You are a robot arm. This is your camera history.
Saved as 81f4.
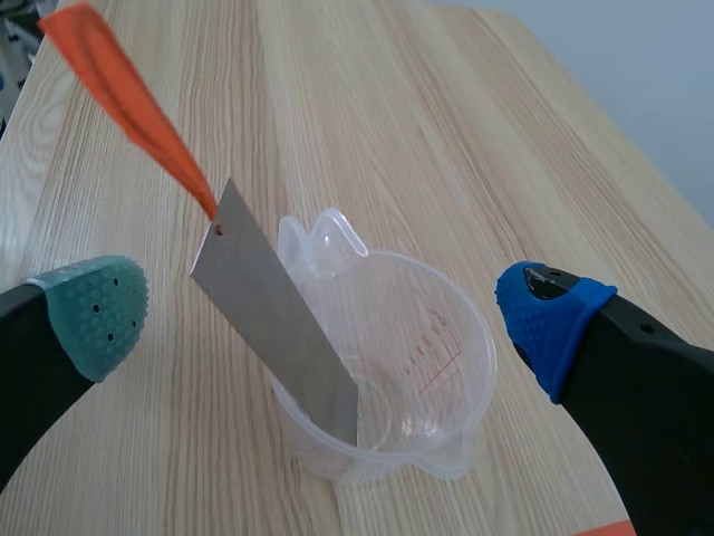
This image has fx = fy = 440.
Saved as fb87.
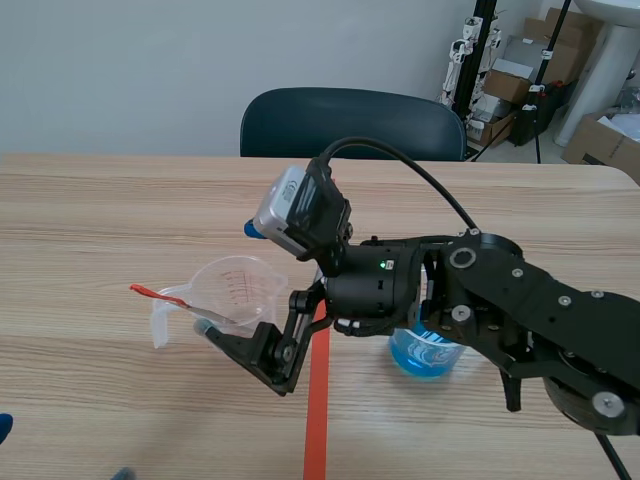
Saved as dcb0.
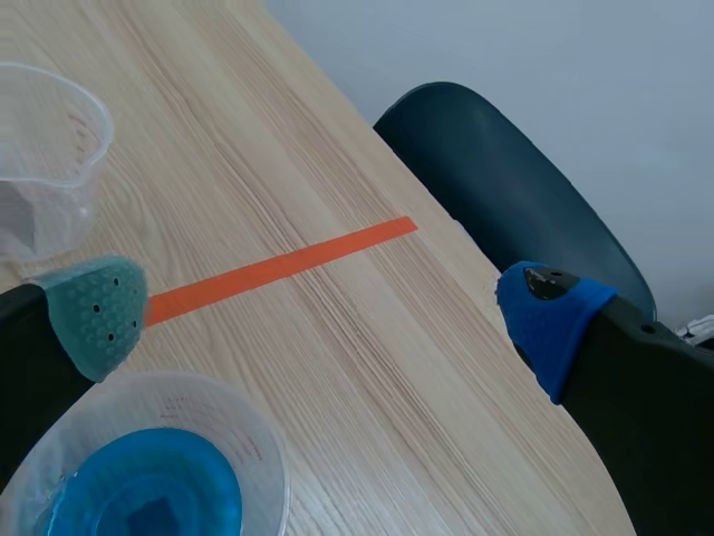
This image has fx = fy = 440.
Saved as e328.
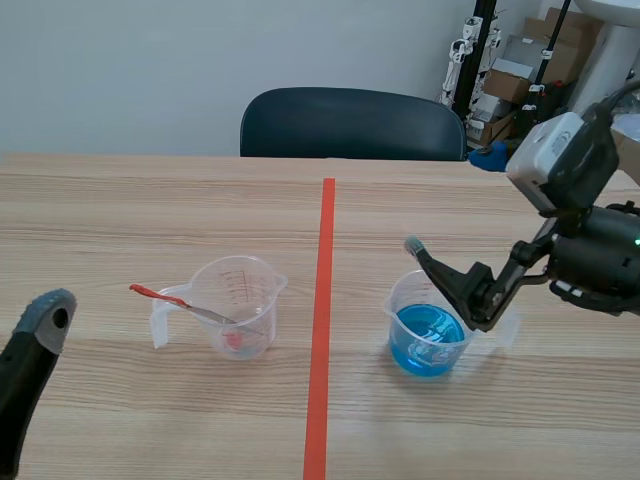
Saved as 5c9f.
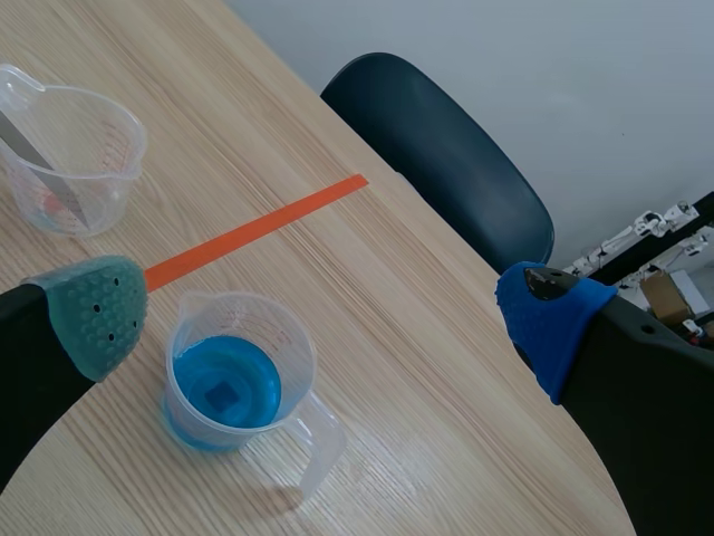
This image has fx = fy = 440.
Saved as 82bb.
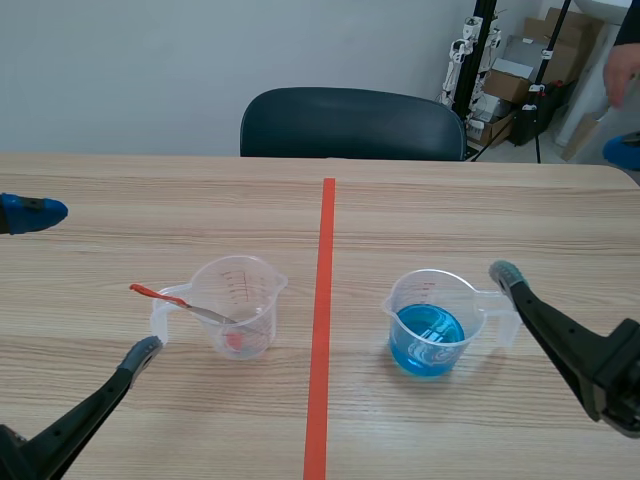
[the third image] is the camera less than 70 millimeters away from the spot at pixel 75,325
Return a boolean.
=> False
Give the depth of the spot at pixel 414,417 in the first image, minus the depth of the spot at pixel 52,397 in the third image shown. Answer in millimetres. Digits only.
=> 158
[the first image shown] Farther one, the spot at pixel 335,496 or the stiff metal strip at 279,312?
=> spot at pixel 335,496
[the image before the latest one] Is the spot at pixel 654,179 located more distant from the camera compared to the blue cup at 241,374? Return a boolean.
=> True
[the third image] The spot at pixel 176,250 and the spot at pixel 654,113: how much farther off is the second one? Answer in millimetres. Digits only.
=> 708
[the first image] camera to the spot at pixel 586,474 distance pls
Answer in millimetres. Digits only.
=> 240
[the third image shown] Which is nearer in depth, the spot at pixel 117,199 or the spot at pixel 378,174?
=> spot at pixel 117,199
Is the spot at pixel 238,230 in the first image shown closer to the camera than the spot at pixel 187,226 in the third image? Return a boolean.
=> True
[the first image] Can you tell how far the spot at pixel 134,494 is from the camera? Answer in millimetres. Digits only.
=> 198
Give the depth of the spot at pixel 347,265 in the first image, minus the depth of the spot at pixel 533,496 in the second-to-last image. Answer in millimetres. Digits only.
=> -215
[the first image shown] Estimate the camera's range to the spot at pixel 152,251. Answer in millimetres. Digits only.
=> 282
